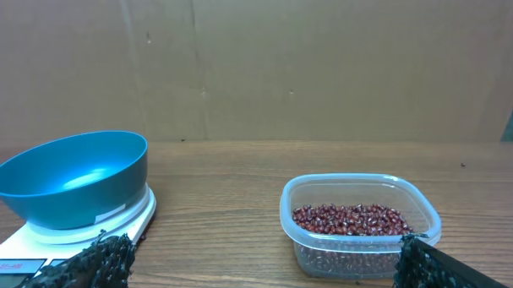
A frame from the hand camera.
Moving forward 200 mm along where it's aimed, does the hand stay short of the blue bowl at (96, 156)? Yes or no? -> yes
What advance is still needed to bring the fingertips level with the scale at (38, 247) in mm? Tell me briefly. -> 165 mm from the fingertips.
Is the scale leftward or rightward of the gripper? Tell me briefly. -> Left, judging by the image.
Looking at this frame, should the TCP go left to align with the blue bowl? Yes or no? -> yes
